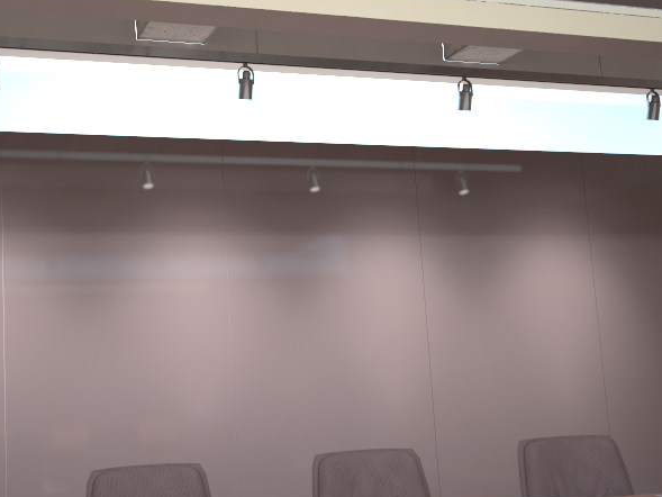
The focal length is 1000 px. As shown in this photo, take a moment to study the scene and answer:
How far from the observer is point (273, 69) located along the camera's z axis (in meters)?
7.70

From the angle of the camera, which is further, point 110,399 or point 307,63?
point 110,399

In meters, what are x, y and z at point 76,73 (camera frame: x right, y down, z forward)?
(-1.85, -1.27, 7.13)

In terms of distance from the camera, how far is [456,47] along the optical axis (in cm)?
787

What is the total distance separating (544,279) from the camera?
8.10 m

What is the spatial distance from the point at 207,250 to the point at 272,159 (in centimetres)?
86

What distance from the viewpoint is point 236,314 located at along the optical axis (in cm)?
700

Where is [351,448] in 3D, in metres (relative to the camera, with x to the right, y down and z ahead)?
(0.14, 1.43, 7.21)

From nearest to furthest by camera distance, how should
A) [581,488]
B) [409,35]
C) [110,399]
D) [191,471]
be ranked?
[191,471] → [581,488] → [409,35] → [110,399]

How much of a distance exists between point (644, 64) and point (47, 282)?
546cm

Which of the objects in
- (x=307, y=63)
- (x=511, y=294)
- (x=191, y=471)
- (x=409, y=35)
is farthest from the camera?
(x=511, y=294)

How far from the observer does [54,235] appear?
657cm

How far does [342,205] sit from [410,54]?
1.40m

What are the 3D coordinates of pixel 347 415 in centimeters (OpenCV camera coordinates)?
(12, 120, 723)

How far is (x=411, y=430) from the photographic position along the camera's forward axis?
7.42m

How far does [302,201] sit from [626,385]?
10.1 ft

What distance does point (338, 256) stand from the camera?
24.3 ft

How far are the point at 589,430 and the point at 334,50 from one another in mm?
3579

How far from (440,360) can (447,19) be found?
4.60m

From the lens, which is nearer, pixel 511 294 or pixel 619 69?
pixel 511 294

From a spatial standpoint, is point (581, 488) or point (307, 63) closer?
point (581, 488)

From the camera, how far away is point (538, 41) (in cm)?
573

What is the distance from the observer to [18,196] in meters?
6.51
